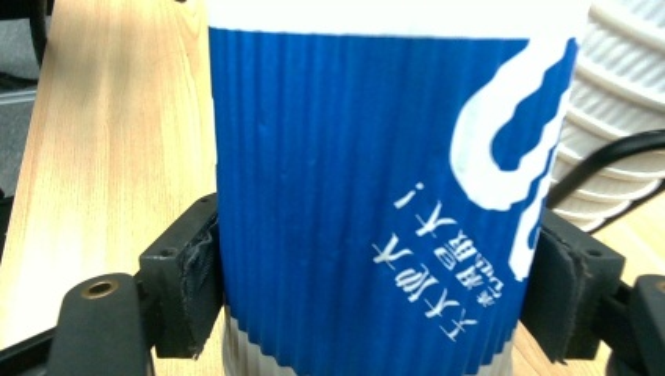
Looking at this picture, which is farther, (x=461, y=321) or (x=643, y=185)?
(x=643, y=185)

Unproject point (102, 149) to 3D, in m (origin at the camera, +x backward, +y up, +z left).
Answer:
(-0.240, 0.027, 0.162)

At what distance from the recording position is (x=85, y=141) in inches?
9.53

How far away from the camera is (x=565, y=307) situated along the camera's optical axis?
6.5 centimetres

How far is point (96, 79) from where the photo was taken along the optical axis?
28.2 centimetres

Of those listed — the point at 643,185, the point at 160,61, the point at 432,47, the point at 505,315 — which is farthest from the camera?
the point at 160,61

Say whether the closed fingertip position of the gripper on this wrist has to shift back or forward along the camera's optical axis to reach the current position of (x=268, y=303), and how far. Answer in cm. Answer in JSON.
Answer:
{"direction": "back", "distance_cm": 5.3}

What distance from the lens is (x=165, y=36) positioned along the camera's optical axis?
326 millimetres

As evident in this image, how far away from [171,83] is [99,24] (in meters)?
0.123

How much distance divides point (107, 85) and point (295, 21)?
0.304 metres

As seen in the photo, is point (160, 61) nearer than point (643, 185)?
No

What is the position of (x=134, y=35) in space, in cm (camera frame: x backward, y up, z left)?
(-32.2, 14.5, 18.8)

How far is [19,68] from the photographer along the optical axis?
3.781ft

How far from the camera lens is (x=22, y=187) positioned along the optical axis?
21.6 centimetres

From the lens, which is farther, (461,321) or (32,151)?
(32,151)

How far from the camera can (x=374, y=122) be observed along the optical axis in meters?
0.044

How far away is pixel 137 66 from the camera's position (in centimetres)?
29.6

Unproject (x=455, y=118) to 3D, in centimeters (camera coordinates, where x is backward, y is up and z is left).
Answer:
(-4.4, 0.9, -1.6)

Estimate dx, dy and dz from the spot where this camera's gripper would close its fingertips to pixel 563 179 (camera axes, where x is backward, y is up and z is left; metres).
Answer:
(-0.012, 0.010, -0.077)

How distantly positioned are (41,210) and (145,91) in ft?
0.393

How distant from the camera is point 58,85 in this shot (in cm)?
27.4

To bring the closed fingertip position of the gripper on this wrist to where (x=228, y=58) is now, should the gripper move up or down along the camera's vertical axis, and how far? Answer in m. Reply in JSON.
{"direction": "up", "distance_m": 0.026}

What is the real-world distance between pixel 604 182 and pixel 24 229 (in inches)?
11.62

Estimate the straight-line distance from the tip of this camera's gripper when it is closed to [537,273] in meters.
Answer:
0.054

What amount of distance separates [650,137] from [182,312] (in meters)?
0.141

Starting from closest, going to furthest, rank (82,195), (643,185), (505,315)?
(505,315)
(643,185)
(82,195)
